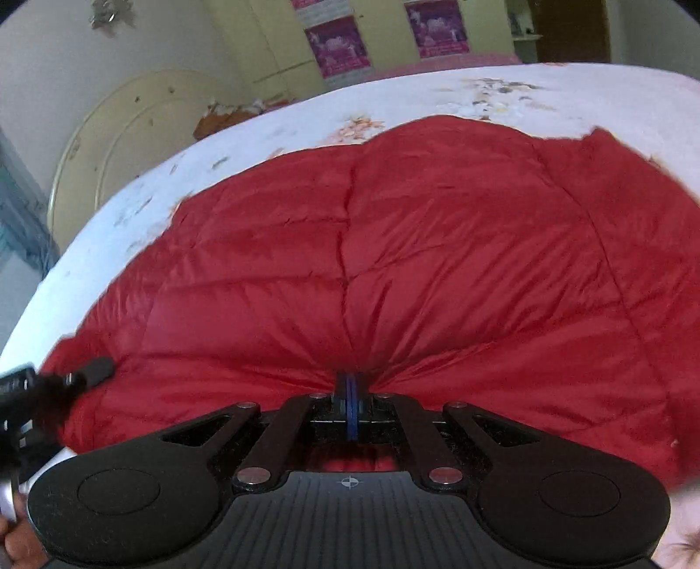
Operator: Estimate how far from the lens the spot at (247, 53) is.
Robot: 193.8 cm, roughly.
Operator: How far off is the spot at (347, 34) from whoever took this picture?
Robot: Somewhere near 180.8 cm.
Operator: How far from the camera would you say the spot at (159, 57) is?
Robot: 127.6 cm.
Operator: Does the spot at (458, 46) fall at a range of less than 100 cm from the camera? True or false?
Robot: false
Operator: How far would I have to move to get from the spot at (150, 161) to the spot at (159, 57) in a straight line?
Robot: Somewhere around 77.4 cm.
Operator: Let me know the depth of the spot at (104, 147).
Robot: Its depth is about 105.4 cm.
